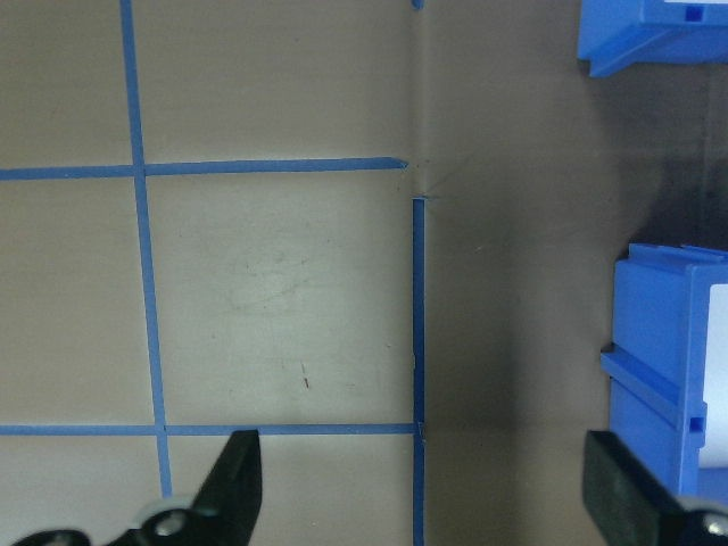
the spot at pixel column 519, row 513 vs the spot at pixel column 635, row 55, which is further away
spot at pixel column 519, row 513
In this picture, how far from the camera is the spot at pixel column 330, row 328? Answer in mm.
469
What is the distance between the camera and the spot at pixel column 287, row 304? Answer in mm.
467
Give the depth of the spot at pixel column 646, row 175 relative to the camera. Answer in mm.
439
